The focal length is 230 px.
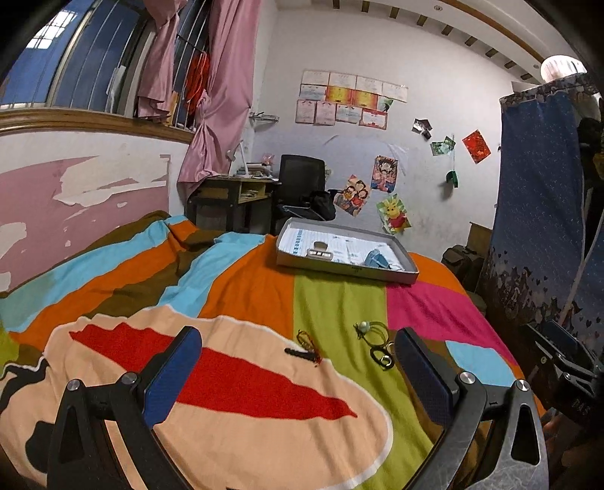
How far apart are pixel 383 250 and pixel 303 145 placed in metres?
1.917

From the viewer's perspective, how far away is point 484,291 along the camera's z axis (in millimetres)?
1066

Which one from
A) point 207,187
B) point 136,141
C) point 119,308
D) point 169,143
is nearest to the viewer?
point 119,308

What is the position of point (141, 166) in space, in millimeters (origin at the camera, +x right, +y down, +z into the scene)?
(-758, -463, 861)

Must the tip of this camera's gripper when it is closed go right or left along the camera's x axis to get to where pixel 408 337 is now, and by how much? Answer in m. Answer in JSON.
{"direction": "right", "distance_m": 0.049}

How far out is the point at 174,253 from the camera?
817 mm

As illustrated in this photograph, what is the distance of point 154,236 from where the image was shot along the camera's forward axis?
2.930ft

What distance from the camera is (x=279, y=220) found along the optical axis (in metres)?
2.403

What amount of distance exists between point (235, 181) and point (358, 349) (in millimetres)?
1151

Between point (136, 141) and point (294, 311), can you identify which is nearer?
point (294, 311)

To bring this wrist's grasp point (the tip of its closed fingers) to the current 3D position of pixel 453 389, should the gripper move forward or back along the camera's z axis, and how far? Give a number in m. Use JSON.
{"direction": "back", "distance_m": 0.073}

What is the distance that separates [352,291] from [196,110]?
1.480 metres

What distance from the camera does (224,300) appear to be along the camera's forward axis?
0.446 metres

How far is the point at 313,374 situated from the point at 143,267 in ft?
2.198

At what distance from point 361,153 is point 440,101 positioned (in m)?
1.207

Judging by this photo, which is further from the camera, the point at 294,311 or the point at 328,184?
the point at 328,184

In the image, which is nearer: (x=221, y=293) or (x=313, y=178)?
(x=221, y=293)

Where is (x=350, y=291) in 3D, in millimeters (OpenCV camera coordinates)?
(112, 63, 491)

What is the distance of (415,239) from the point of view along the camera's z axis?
89.31 inches

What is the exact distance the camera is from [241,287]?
0.481 m

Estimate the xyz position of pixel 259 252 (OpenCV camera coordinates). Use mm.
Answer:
(-100, -27, 599)

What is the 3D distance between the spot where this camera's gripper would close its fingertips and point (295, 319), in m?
0.304

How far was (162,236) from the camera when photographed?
91.1 cm

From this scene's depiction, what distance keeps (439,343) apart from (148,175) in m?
1.328

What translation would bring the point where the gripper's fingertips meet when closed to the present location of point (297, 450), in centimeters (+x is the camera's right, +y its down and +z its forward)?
(-0.1, 17.9, 6.9)

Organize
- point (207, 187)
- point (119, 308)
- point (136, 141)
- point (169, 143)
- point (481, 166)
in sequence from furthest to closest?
point (481, 166)
point (207, 187)
point (169, 143)
point (136, 141)
point (119, 308)

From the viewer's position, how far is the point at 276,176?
2180mm
